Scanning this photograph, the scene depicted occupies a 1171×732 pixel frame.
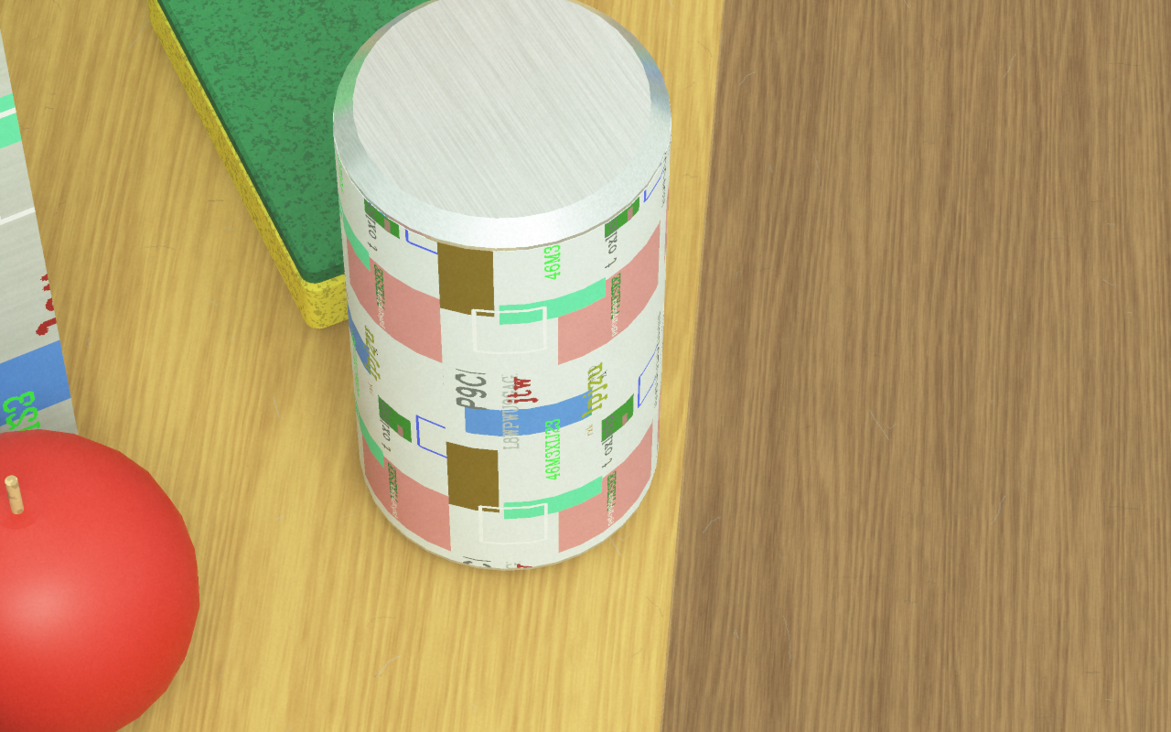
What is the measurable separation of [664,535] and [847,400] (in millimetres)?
1079

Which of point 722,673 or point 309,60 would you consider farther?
point 722,673

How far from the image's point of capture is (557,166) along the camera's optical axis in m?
0.688

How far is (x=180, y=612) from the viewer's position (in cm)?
72.7

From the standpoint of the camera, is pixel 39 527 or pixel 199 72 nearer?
pixel 39 527

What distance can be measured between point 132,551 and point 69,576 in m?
0.015

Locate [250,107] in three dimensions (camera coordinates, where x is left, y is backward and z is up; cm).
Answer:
(7.7, -82.3, 5.9)

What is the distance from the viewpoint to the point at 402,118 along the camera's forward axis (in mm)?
694

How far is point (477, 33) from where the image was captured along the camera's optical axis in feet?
2.319

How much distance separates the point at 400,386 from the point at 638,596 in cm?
8.0

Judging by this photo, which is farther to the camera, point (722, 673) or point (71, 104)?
point (722, 673)

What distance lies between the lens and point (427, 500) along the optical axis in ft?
2.491

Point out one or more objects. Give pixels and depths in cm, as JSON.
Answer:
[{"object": "can", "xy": [505, 274], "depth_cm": 68.8}]

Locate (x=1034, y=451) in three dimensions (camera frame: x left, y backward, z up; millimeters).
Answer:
(-230, -1838, -44)

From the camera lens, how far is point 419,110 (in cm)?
69.5

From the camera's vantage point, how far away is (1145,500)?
1.821 metres

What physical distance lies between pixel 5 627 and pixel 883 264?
1.237m

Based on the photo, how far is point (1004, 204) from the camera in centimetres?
193.2
